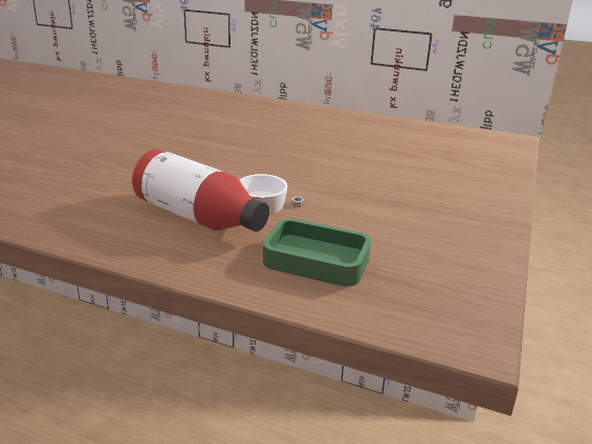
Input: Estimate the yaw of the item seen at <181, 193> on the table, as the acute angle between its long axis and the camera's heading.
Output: ~56°.
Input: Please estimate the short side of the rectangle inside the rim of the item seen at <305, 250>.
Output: ~5.3 centimetres.
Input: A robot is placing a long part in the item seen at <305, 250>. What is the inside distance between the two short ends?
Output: ~8.3 centimetres.
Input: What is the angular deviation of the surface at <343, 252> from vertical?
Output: ~90°.
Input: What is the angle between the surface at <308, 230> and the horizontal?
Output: ~89°.
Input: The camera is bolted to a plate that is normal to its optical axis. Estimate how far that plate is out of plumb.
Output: ~30°.
